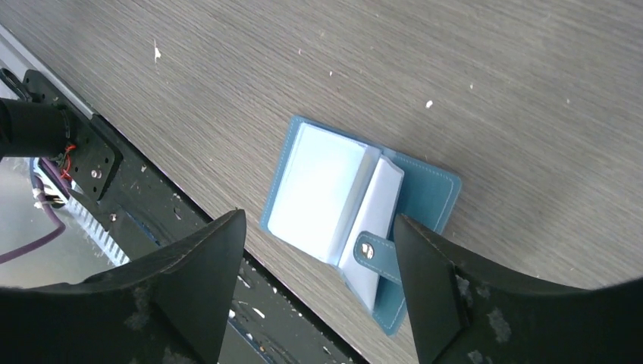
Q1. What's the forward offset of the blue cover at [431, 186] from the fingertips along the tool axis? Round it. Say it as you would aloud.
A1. Two inches

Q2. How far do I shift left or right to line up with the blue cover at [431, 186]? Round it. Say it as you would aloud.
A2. Right three inches

